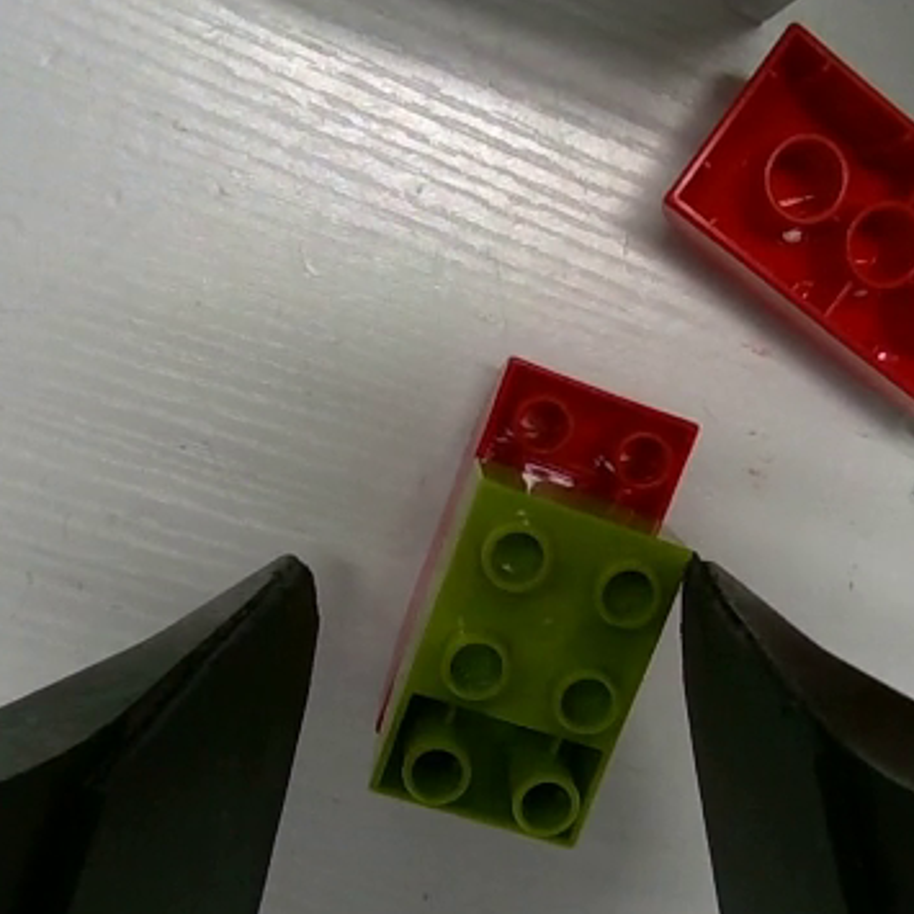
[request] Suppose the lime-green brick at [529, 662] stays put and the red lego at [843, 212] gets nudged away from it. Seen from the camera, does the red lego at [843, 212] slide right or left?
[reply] right
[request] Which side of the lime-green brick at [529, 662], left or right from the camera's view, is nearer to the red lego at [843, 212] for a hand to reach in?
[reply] right
